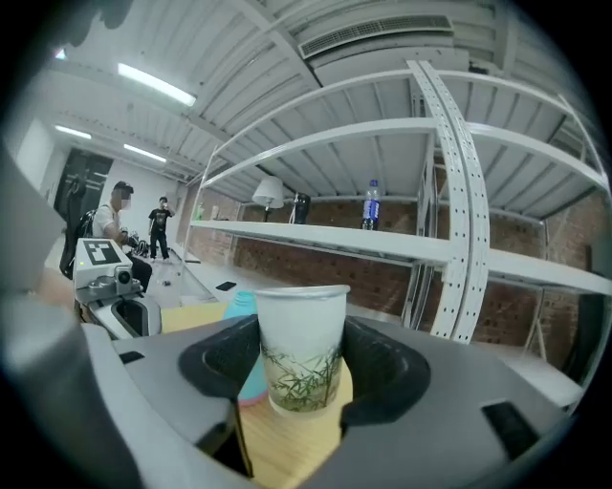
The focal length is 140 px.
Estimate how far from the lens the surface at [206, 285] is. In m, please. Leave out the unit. 0.8
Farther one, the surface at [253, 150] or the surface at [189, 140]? surface at [189, 140]
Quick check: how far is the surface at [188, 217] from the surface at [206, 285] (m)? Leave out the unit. 4.0
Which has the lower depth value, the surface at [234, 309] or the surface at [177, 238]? surface at [234, 309]
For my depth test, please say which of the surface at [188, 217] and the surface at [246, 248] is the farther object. surface at [188, 217]
